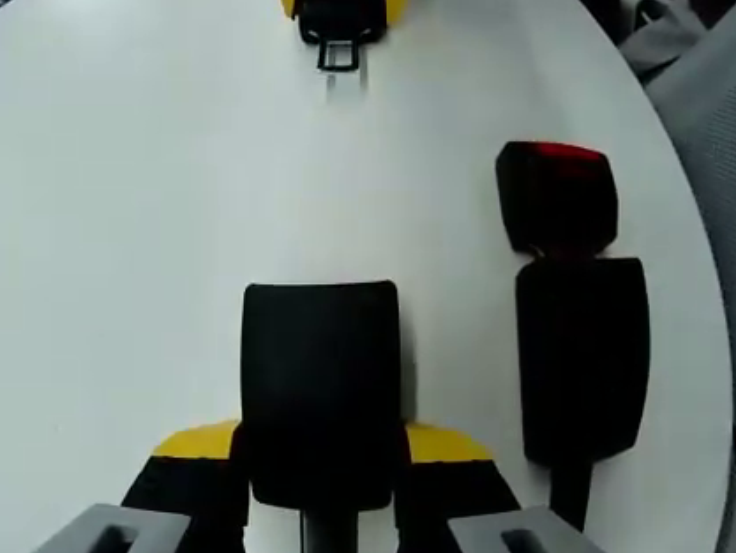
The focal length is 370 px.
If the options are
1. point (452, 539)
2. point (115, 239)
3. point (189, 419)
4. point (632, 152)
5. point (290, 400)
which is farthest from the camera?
point (632, 152)

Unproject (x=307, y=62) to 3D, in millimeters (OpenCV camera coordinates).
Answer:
(-31, -119, 184)

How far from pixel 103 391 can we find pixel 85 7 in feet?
1.268

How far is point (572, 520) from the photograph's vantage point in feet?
0.355

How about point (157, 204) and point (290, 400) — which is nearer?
point (290, 400)

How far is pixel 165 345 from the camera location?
0.446ft

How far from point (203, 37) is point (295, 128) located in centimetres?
11.5

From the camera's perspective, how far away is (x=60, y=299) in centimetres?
13.9

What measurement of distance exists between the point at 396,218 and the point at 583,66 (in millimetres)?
180

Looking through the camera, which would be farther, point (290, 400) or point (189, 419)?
point (189, 419)

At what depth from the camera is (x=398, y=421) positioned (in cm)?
10.6

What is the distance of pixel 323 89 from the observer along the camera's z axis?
177 mm

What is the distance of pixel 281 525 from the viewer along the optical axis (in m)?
0.117

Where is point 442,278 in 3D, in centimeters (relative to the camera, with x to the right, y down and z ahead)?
(2.9, 0.1, 14.7)

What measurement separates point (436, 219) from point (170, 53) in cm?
20.3

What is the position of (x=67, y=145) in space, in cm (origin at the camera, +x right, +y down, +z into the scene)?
(-18.6, -7.9, 16.8)

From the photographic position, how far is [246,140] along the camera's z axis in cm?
16.7

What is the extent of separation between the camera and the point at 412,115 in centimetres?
17.2

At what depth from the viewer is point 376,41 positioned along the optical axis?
0.191 m

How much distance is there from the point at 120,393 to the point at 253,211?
0.100 metres

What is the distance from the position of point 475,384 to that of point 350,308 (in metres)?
0.061

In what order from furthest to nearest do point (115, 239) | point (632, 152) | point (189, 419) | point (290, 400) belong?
point (632, 152)
point (115, 239)
point (189, 419)
point (290, 400)
